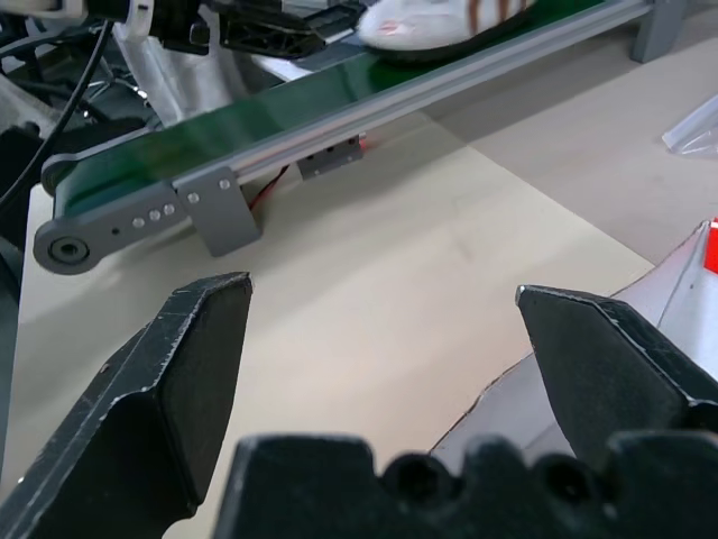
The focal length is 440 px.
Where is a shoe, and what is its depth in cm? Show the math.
Pixel: (405, 30)
Edge pixels: (357, 31), (506, 31)
Span in the image = 506 − 357 = 149 px
Real span ≈ 12.9 cm
Distance = focal length × real span / span in the image = 440 × 12.9 / 149 = 38.1 cm
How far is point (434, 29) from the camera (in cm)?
35.2
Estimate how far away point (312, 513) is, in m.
0.042
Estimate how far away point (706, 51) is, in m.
0.412
